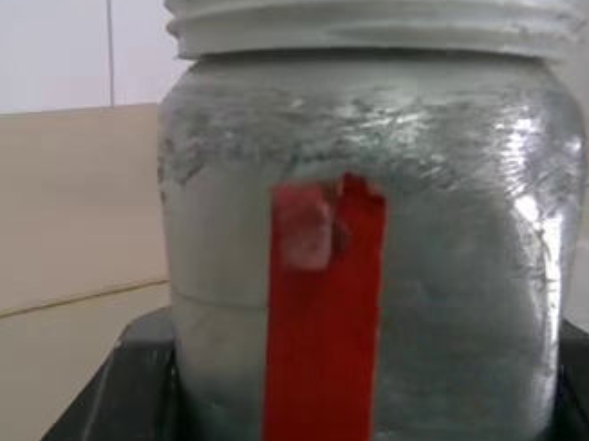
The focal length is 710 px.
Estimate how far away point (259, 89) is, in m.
0.063
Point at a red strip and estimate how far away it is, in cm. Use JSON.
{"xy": [327, 228], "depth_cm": 5.8}
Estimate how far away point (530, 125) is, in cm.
6.3
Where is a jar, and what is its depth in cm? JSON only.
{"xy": [394, 71], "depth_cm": 6.1}
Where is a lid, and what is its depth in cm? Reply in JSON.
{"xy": [318, 2], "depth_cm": 6.0}
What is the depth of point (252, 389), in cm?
6.6
